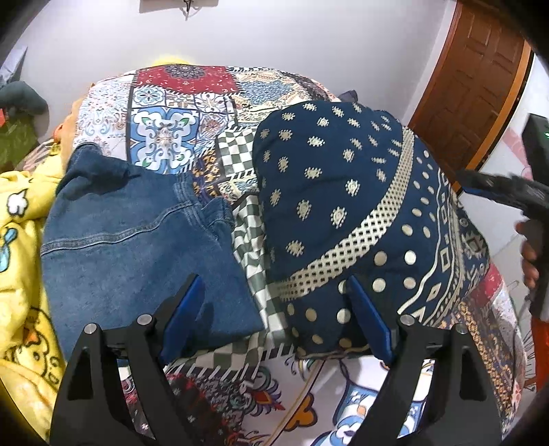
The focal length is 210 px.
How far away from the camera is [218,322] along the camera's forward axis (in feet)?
0.45

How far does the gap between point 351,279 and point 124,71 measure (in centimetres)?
131.5

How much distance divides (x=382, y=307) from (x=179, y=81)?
512mm

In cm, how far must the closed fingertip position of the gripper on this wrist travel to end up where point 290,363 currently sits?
7.6

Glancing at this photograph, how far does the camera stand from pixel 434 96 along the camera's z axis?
49.27 inches

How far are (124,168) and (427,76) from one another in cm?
230.3

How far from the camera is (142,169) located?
0.27 metres

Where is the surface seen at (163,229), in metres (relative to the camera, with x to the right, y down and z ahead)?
(-0.130, 0.009, 0.221)

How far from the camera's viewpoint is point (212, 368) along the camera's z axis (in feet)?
0.42

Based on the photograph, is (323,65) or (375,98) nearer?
(323,65)

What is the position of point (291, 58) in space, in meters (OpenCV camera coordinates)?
(0.101, -0.987, 0.995)

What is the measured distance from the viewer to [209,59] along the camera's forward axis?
85.9 cm

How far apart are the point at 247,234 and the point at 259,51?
1.20 metres

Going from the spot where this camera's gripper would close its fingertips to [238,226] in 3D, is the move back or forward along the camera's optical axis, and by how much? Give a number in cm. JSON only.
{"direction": "forward", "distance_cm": 9.8}

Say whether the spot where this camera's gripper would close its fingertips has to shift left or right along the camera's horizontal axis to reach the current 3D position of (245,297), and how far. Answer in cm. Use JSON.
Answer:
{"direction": "left", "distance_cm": 2.3}

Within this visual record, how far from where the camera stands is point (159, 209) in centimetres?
24.2

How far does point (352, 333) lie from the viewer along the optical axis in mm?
101

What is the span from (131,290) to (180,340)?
0.447 feet

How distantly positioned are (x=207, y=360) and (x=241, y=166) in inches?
9.70

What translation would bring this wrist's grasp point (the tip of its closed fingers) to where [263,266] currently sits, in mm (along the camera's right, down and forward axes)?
(-10, 4, 47)

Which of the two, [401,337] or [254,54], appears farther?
[254,54]

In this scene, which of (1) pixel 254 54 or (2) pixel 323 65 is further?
(2) pixel 323 65

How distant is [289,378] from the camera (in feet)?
0.41

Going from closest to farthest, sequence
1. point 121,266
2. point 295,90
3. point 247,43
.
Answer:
point 121,266, point 295,90, point 247,43

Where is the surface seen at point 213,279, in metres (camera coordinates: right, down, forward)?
(-0.051, 0.048, 0.164)

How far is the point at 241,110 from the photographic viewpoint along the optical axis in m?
0.38

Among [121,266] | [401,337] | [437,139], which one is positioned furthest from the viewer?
[437,139]
